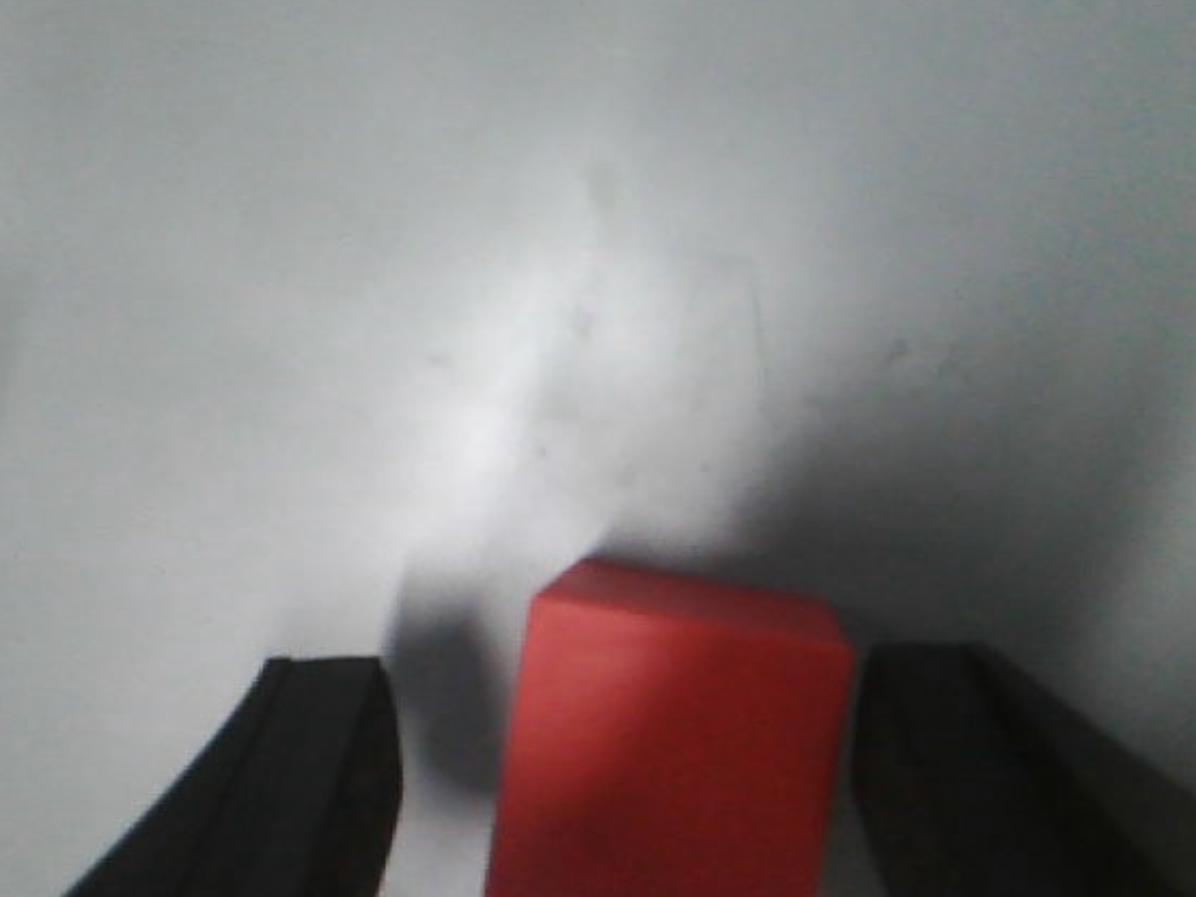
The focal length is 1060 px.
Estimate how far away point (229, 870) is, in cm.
8.1
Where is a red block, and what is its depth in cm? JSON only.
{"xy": [679, 725], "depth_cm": 10.7}
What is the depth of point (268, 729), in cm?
10.1
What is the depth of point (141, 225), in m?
0.17
